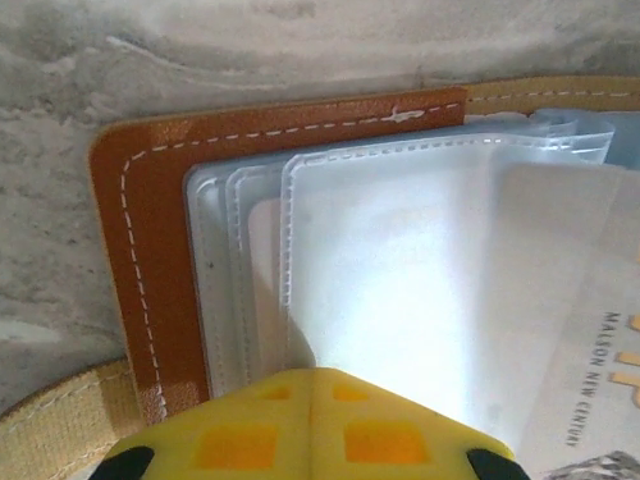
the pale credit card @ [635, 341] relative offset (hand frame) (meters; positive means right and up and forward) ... [0.053, 0.017, -0.004]
